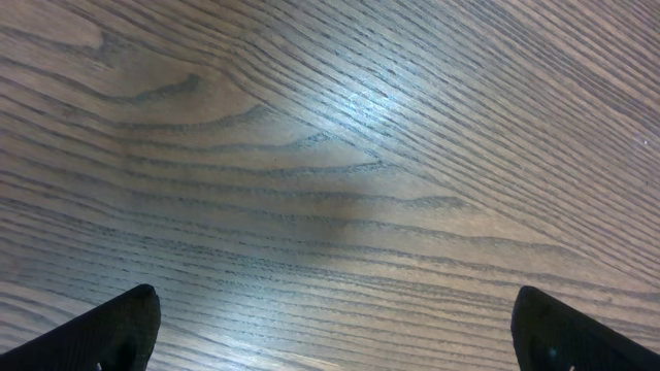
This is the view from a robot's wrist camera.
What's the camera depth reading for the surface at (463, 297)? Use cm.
19.7 cm
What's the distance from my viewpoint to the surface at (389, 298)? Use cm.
18.8 cm
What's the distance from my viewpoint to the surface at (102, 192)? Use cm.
14.9 cm
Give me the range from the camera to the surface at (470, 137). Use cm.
17.1 cm
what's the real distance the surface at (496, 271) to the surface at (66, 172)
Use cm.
22.6 cm
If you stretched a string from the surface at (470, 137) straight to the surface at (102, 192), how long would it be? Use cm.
17.8 cm
